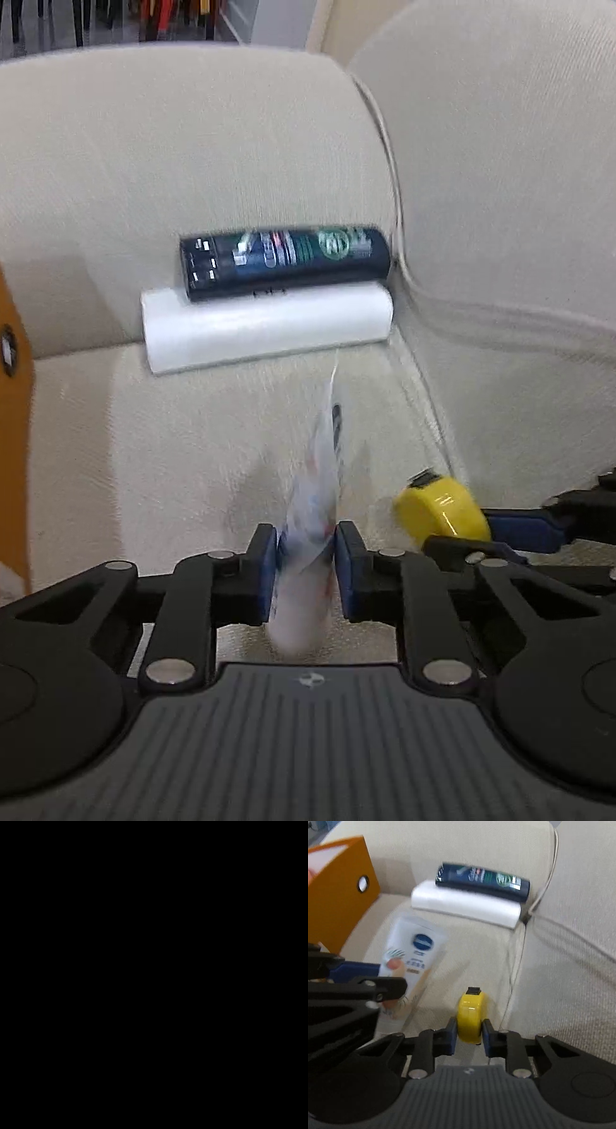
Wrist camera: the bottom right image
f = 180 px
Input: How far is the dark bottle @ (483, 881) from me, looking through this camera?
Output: 9.2 in
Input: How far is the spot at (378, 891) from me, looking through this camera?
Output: 10.3 in
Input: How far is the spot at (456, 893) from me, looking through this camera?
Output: 9.7 in
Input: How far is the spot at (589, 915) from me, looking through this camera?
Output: 5.0 in
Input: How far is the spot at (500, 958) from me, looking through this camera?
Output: 9.4 in
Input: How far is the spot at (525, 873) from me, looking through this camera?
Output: 9.6 in
